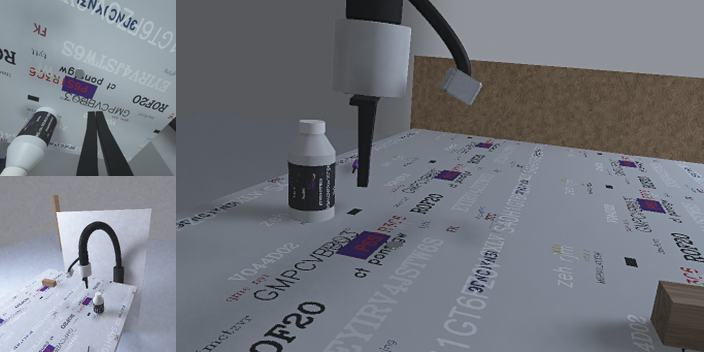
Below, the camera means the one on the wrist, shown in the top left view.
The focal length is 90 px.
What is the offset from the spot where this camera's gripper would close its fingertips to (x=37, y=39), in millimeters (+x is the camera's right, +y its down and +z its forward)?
(-94, -117, 29)

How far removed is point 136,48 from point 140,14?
0.158 ft

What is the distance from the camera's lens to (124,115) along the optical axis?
0.732 ft

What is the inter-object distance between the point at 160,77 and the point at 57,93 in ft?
0.730

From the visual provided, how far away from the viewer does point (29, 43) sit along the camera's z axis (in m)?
0.150

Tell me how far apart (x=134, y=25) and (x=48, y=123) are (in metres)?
0.235

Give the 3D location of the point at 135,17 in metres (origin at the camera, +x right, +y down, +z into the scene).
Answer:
(0.075, -0.110, 0.135)

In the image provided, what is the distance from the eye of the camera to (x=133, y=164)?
5.814ft

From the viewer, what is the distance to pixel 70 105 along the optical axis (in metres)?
0.207

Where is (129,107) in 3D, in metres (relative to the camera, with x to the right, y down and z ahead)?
(0.101, 0.046, 0.211)

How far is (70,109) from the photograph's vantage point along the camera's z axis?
0.213m

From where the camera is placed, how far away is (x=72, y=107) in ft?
0.691

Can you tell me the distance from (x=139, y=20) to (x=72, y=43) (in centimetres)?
11.3

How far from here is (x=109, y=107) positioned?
0.211 m

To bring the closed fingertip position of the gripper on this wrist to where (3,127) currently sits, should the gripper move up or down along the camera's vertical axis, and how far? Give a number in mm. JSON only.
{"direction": "down", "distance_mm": 70}

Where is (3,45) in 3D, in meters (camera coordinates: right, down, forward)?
(-0.143, -0.072, 0.151)

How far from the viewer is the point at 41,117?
178 mm

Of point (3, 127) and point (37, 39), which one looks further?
point (3, 127)

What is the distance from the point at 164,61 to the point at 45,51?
8.79 inches

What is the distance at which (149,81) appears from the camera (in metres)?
0.183

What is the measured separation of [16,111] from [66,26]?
0.720 feet
